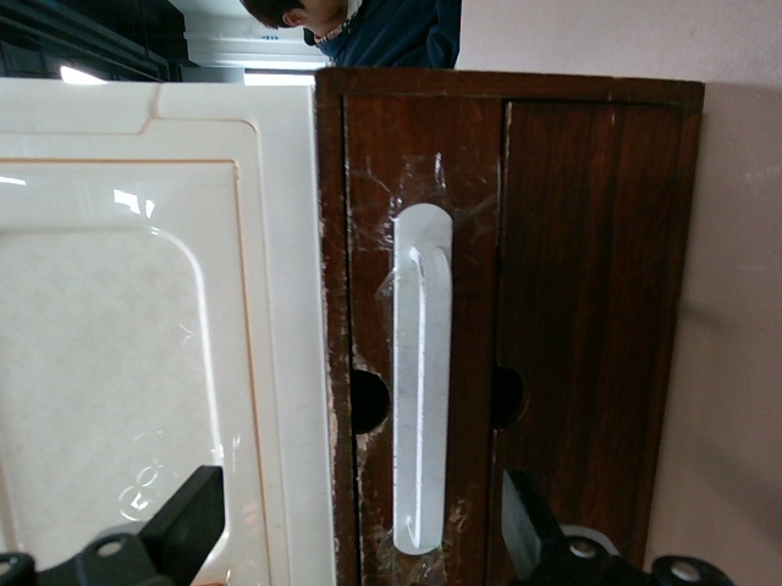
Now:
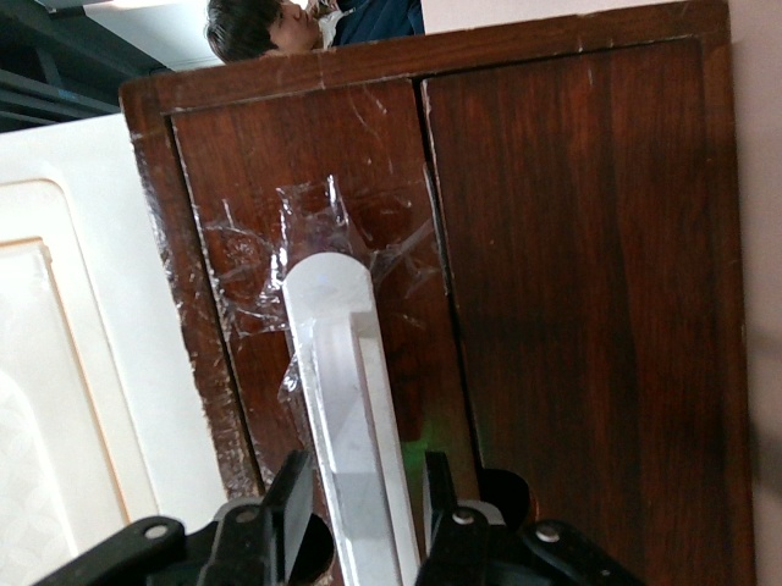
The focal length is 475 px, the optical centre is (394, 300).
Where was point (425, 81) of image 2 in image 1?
[511, 103]
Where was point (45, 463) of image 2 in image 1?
[202, 319]
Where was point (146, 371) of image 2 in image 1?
[285, 266]
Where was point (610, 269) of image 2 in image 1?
[602, 246]
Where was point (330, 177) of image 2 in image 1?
[438, 154]
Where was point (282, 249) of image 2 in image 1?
[399, 196]
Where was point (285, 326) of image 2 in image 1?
[390, 248]
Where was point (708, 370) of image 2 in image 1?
[651, 325]
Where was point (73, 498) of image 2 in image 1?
[216, 347]
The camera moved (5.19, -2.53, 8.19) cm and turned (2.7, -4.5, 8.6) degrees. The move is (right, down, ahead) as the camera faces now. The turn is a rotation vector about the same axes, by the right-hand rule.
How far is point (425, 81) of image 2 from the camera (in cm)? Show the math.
In image 1: (511, 103)
Lens distortion: small
With the camera's turn undone = (511, 103) rotated by (-2.7, 4.5, -8.6) degrees = (519, 107)
Disparity in x = 519 - 425 = 94 px
Pixels from centre = 519 - 394 = 125 px
Depth = (focal length · move right - pixels from centre · move ahead) / disparity = (475 · 5.19 - 125 · 8.19) / 94 = (2465.25 - 1023.75) / 94 = 1441.5 / 94 = 15.3 cm
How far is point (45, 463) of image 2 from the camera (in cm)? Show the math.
In image 1: (202, 319)
Lens distortion: small
With the camera's turn undone = (202, 319) rotated by (-2.7, 4.5, -8.6) degrees = (250, 366)
Disparity in x = 250 - 45 = 205 px
Pixels from centre = 250 - 394 = -144 px
Depth = (focal length · move right - pixels from centre · move ahead) / disparity = (475 · 5.19 - (-144) · 8.19) / 205 = (2465.25 - (-1179.36)) / 205 = 3644.61 / 205 = 17.8 cm
